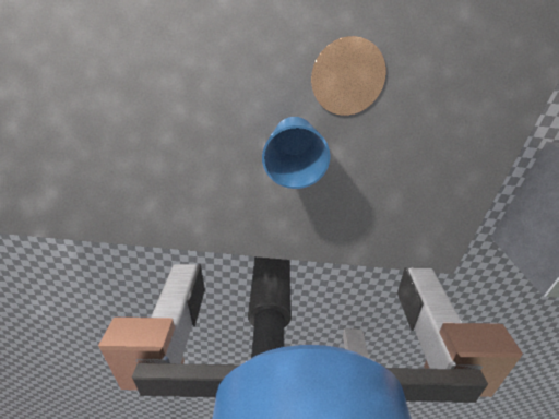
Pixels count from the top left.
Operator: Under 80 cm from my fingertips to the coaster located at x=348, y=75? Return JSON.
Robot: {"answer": true}
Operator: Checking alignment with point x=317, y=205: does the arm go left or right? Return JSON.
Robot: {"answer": "right"}
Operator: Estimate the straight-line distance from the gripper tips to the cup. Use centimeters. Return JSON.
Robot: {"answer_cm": 33.4}
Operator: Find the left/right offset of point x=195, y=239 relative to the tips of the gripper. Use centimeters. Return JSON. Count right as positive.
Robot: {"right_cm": -16.5}
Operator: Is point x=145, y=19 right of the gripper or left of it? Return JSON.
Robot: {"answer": "left"}
